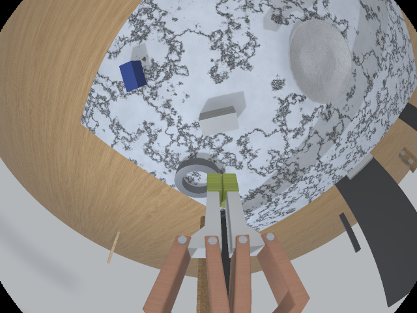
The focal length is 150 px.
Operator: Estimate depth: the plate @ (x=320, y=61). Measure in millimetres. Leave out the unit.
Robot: 199
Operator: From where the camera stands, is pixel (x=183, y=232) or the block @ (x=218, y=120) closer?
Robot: block @ (x=218, y=120)
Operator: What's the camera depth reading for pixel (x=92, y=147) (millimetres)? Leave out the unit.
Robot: 1044
